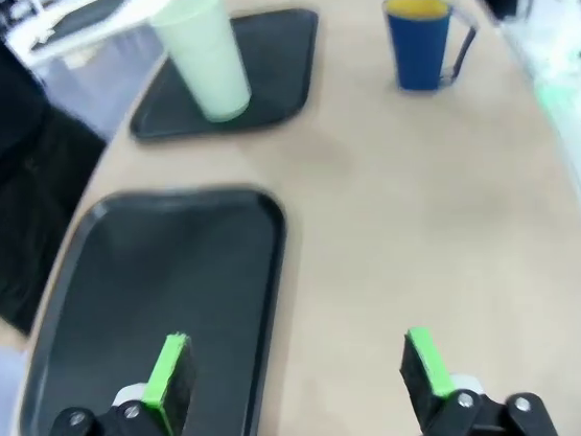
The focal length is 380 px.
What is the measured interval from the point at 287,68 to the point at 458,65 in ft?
0.783

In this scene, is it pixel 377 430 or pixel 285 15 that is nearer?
pixel 377 430

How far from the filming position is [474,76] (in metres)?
0.447

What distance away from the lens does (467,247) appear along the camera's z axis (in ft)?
1.036

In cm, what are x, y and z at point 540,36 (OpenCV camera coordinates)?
(52.5, -39.5, 61.2)

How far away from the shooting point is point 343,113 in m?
0.446

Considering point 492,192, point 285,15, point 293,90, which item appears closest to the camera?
point 492,192

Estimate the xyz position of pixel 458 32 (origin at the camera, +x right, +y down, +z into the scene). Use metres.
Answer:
(0.266, -0.301, 0.517)

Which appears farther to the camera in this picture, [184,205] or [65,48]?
[65,48]

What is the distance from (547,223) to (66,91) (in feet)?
11.343

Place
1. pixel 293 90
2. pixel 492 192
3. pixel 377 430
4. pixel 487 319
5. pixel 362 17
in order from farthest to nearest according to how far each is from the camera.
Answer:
pixel 362 17
pixel 293 90
pixel 492 192
pixel 487 319
pixel 377 430

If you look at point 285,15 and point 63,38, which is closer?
point 285,15

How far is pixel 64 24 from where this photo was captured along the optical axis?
1050mm

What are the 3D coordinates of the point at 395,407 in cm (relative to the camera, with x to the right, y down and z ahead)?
(8.0, 14.3, 25.6)

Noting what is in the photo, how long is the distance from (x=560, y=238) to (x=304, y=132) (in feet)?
0.999

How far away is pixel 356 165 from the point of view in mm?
395

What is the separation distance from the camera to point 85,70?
2905 mm

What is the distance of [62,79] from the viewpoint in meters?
2.941

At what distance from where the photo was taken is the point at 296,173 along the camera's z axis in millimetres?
406

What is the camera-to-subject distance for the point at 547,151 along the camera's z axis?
35.6 centimetres

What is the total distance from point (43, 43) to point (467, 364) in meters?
1.422

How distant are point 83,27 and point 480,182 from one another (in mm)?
1162

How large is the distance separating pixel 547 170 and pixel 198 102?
0.459 metres
